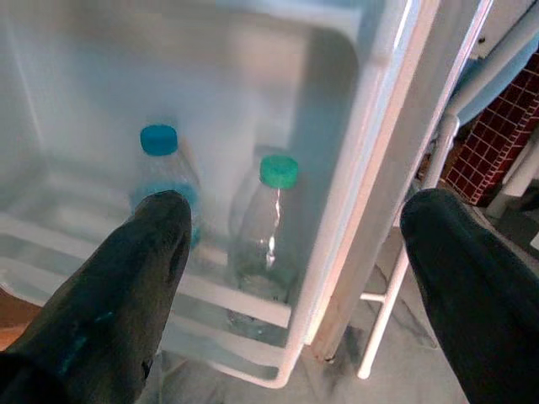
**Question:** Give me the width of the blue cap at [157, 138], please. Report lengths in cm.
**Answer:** 2.8

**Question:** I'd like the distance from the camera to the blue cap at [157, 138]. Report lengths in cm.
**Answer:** 26.7

